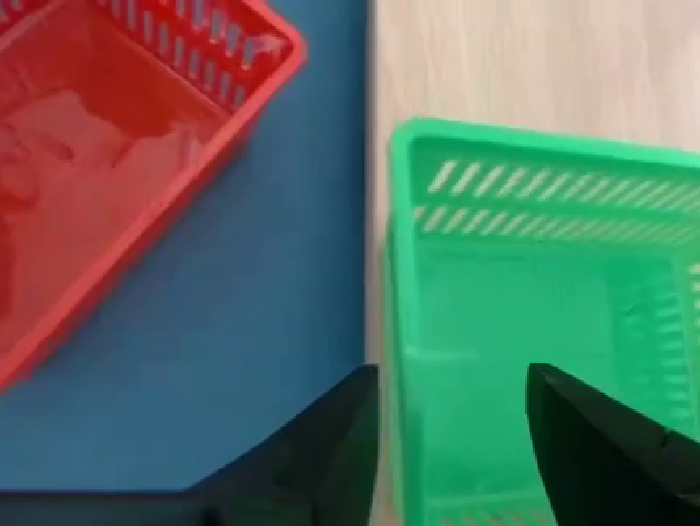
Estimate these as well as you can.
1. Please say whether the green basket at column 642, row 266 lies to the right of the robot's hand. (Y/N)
Y
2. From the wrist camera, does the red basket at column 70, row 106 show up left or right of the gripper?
I'm going with left.
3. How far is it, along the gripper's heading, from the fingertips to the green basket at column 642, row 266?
11.1 cm ahead.
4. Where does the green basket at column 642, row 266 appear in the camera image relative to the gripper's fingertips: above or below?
In the camera image, the green basket at column 642, row 266 is above the gripper's fingertips.
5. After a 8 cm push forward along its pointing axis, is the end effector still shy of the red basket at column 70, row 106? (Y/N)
Y
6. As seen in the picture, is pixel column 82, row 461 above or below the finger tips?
In the picture, pixel column 82, row 461 is below the finger tips.
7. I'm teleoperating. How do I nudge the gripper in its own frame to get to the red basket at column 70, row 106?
It's 13.8 cm to the left, 5.5 cm up and 11.7 cm forward.
